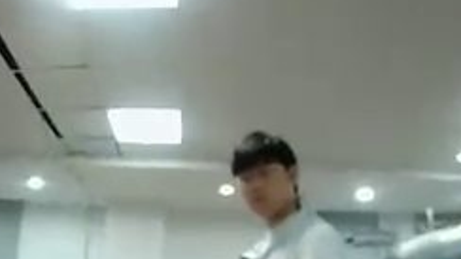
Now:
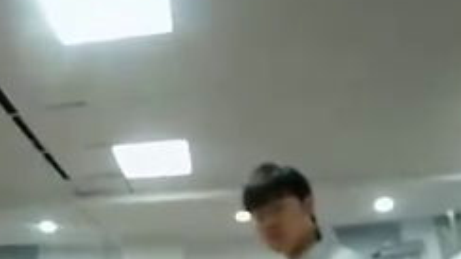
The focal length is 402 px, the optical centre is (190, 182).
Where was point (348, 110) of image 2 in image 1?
[338, 99]
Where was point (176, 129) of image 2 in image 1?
[172, 99]
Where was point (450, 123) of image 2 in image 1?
[437, 124]
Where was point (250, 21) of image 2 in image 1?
[252, 5]
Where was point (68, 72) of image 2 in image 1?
[74, 35]
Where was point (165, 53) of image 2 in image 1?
[168, 27]
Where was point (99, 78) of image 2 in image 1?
[102, 43]
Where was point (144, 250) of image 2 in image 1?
[127, 214]
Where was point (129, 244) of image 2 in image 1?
[113, 207]
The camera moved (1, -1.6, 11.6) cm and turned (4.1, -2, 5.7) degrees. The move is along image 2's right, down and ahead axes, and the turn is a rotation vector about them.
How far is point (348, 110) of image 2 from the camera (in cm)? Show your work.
Match in image 1: (338, 99)
Lens distortion: too large to triangulate
Estimated depth: about 281.7 cm
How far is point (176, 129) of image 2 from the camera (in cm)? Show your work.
Match in image 1: (172, 99)
Lens distortion: small
With the camera's turn undone = (172, 99) rotated by (-4.1, 2, -5.7) degrees = (180, 130)
Shift in x = 180 - 176 = 4 px, too small to triangulate
Estimated depth: about 298.1 cm
